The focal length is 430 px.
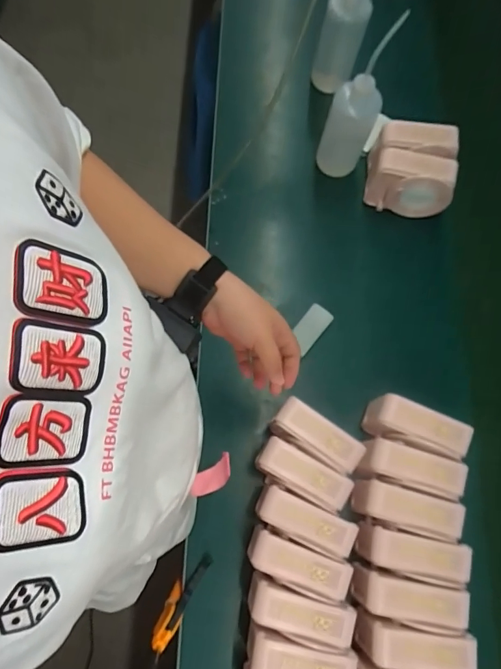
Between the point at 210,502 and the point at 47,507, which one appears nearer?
the point at 47,507

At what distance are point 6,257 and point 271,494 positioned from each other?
0.452m

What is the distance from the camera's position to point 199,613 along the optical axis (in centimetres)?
58.9

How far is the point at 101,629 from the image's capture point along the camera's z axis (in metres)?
0.804

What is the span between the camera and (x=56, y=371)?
0.228 metres

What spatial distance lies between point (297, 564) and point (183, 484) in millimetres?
226

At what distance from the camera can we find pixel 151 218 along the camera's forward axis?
442mm

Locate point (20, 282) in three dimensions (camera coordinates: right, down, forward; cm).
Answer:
(-12.2, -2.5, 22.1)

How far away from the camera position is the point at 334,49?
2.849ft

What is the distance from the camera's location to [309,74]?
0.896 m

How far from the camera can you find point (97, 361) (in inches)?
9.91

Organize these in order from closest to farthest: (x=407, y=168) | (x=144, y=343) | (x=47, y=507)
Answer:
(x=47, y=507) < (x=144, y=343) < (x=407, y=168)

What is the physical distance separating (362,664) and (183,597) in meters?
0.243

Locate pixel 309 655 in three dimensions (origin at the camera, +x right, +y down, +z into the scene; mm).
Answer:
(68, 387, 491)

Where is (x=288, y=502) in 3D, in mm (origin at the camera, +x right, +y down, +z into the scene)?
(46, 224, 553)

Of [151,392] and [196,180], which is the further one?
[196,180]

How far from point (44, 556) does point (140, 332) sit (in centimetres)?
14.5

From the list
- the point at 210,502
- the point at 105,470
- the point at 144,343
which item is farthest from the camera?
the point at 210,502

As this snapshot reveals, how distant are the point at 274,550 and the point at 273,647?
10.9 centimetres

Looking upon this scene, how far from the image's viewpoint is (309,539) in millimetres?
537

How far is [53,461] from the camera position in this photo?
0.235 meters

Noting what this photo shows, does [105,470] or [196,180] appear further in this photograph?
[196,180]
